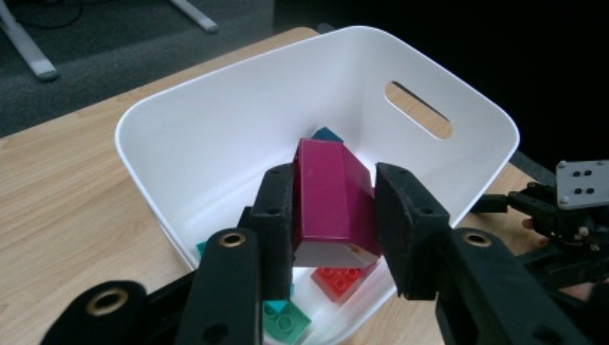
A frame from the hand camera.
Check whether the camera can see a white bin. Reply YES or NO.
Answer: YES.
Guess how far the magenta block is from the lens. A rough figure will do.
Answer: 9cm.
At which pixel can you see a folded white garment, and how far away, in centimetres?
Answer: Folded white garment not found.
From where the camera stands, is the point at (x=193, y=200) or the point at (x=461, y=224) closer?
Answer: The point at (x=193, y=200).
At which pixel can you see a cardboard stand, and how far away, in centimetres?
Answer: Not in frame.
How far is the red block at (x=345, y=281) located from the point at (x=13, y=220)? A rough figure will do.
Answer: 30cm.
